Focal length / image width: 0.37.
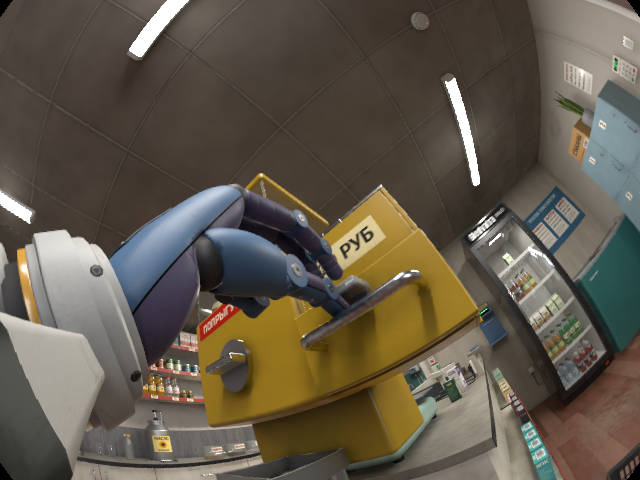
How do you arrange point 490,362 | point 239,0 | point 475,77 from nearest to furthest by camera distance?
point 239,0
point 475,77
point 490,362

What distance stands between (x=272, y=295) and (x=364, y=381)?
0.419ft

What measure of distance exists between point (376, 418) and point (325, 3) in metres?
1.366

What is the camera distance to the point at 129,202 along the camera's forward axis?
1.044m

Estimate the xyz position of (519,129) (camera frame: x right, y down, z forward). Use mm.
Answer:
(2009, -1113, 1571)

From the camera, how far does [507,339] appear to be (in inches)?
69.26

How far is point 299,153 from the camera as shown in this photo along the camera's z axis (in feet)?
4.068

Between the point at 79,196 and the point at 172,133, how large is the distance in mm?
758

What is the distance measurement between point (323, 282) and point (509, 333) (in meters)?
2.740

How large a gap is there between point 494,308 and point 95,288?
285.7 cm

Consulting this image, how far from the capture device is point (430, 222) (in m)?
2.139

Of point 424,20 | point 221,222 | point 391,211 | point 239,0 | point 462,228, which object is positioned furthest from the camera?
point 462,228

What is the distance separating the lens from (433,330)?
14.5 cm

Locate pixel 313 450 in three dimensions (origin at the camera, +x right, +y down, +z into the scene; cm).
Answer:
(-0.9, 30.6, 24.5)

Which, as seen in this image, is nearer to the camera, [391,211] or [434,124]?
[391,211]

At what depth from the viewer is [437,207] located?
2003mm

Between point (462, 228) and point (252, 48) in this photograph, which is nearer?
point (252, 48)

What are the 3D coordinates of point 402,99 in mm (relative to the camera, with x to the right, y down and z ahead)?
(486, -827, 1154)

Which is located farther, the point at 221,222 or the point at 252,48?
the point at 252,48

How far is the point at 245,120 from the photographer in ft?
3.310

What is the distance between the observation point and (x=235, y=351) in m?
0.280

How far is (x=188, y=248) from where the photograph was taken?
7.3cm

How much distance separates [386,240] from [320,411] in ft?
0.838
